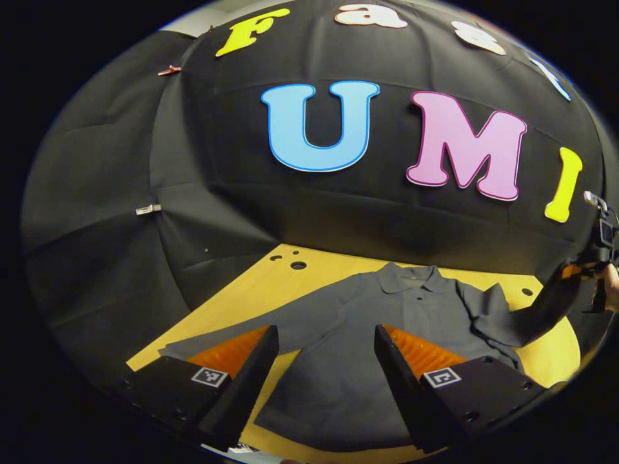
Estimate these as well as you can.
Relative to the camera, the pale wooden table at (237,290) is deeper than the dark grey long-sleeved collared shirt at (365,323) by 12.1 centimetres.
The z-distance from the camera to pixel (334,91) is 43.1 centimetres.
The picture puts pixel (341,323) at a depth of 41.0 centimetres.
The picture puts pixel (273,189) at a depth of 65.1 centimetres.
In camera coordinates, pixel (362,387) has a depth of 23.8 centimetres.
Looking through the camera, pixel (189,269) is about 70.1 centimetres away.
In the real scene, the pale wooden table at (237,290) and the dark grey long-sleeved collared shirt at (365,323) are separated by 34.9 centimetres, point to point.
Looking through the camera, pixel (324,329) is about 39.0 centimetres away.
